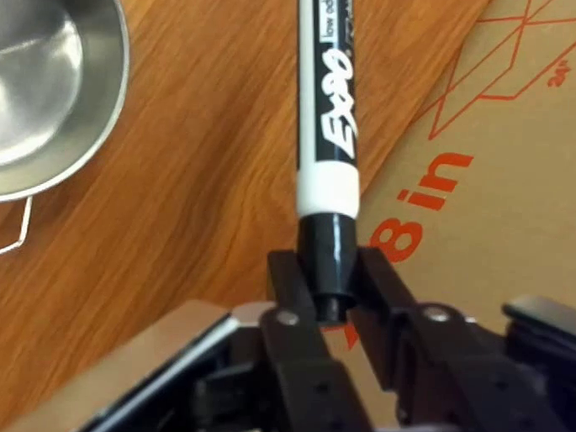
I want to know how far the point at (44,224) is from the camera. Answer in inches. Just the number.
10.4
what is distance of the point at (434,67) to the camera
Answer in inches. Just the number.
13.5
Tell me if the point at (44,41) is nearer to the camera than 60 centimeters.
Yes.
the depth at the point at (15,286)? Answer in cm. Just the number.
26.2
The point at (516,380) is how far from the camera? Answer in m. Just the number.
0.102
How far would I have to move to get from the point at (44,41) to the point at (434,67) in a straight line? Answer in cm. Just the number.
20.3
